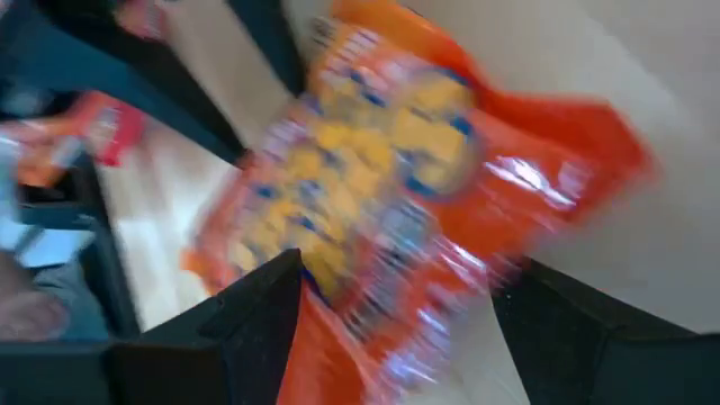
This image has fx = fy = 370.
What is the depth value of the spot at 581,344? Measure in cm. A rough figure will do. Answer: ~7 cm
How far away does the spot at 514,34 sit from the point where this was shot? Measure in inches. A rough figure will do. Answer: ~4 in
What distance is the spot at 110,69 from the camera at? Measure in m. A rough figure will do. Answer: ~0.13 m
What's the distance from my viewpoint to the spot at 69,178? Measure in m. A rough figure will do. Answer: ~0.31 m
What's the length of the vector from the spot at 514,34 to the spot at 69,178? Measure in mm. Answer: ~358 mm
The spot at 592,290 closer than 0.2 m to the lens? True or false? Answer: True
